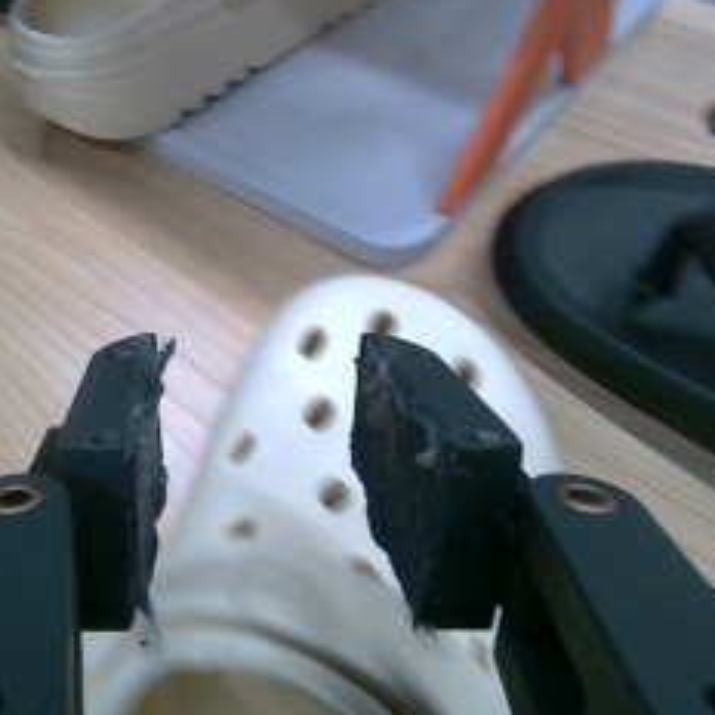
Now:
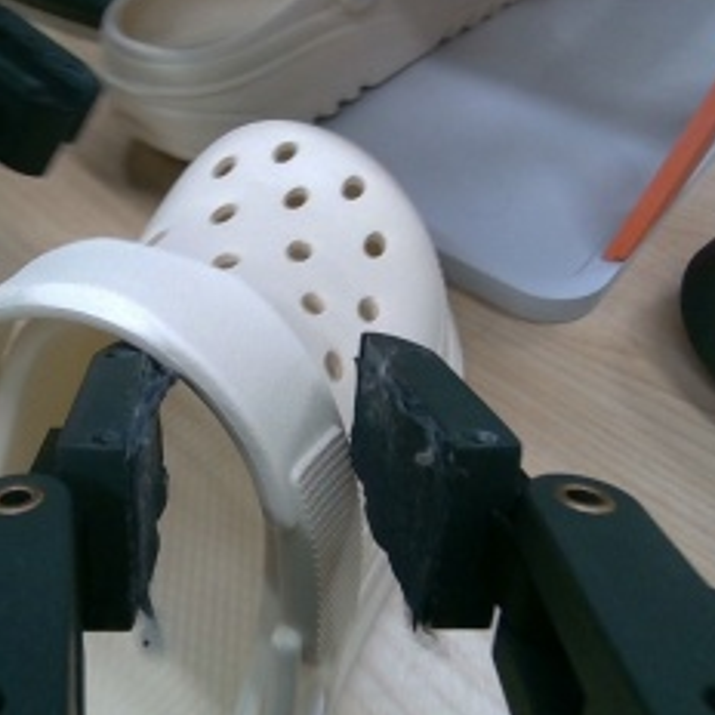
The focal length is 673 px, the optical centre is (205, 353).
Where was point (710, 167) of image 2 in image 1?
[541, 135]
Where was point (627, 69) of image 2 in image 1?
[480, 50]
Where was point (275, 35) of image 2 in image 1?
[157, 23]
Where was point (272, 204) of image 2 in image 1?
moved
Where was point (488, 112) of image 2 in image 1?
[357, 89]
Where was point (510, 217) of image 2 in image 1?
[363, 179]
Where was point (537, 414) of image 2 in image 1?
hidden
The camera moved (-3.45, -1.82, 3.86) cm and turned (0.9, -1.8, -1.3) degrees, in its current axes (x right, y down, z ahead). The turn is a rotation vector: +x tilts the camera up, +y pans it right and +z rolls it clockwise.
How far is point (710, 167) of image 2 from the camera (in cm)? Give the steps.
Same point in image 1: (541, 135)
Lens distortion: small
With the camera's turn undone = (541, 135) rotated by (-0.9, 1.8, 1.3) degrees = (571, 151)
Disparity in x = 571 - 710 = -139 px
Pixels from centre = 571 - 205 = 366 px
Depth = (focal length * move right - pixels from centre * move ahead) / disparity = (673 * (-3.45) - 366 * 3.86) / (-139) = (-2321.85 - 1412.76) / (-139) = -3734.61 / (-139) = 26.9 cm
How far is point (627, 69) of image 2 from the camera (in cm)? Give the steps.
Same point in image 1: (480, 50)
Lens distortion: small
With the camera's turn undone = (480, 50) rotated by (-0.9, 1.8, 1.3) degrees = (510, 65)
Disparity in x = 510 - 627 = -117 px
Pixels from centre = 510 - 205 = 305 px
Depth = (focal length * move right - pixels from centre * move ahead) / disparity = (673 * (-3.45) - 305 * 3.86) / (-117) = (-2321.85 - 1177.3) / (-117) = -3499.15 / (-117) = 29.9 cm
